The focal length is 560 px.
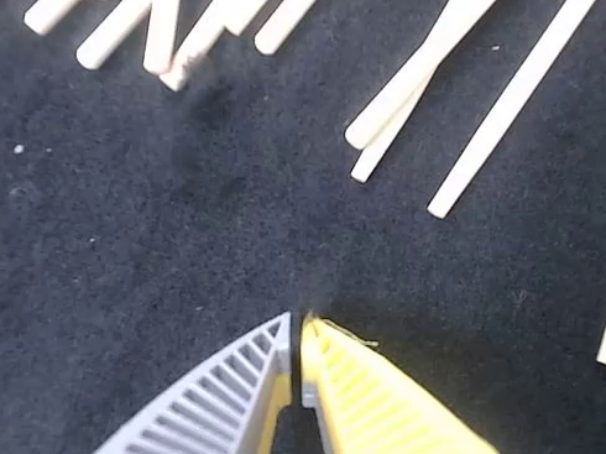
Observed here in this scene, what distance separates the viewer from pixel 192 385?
0.103 m

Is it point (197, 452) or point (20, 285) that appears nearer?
point (197, 452)

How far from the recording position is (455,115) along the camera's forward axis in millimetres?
141

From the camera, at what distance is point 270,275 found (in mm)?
138

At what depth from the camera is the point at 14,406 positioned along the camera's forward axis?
0.137 metres

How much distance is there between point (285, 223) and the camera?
13.9 cm

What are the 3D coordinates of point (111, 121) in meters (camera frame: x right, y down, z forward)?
(-0.048, -0.026, 0.144)

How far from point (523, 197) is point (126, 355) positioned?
0.343ft

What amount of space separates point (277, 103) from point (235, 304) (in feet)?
0.169

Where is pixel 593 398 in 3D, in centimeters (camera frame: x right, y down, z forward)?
(7.0, 4.1, 13.2)

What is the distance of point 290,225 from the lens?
0.139m

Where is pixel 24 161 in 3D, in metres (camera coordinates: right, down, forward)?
(-0.069, -0.016, 0.143)

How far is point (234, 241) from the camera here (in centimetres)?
13.9

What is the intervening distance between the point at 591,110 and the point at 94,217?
0.126 meters

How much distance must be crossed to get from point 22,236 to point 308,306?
0.236 feet

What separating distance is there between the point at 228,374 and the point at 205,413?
12mm

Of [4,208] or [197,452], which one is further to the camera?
[4,208]

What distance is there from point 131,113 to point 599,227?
119 millimetres

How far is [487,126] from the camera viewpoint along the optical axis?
0.451 ft

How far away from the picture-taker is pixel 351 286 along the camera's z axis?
0.450ft

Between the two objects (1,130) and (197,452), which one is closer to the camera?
(197,452)
